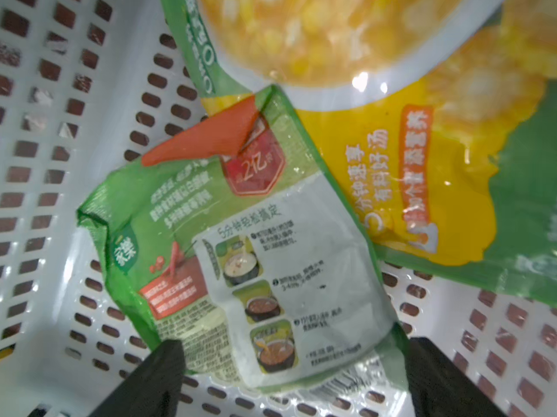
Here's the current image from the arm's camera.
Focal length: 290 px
Q: which way must the white perforated basket seen at (35,83) travel sideways to end up centred in the photo?
A: Right
Q: Should the green packet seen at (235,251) go left or right, in this view, to end up in line with the gripper?
A: Right
Q: Going by the picture alone, is the white perforated basket seen at (35,83) up or down from the green packet? One word.
A: Up
Q: With a forward move of 40 mm, do the fingertips end up beyond where they'd be level with the green packet?
A: Yes
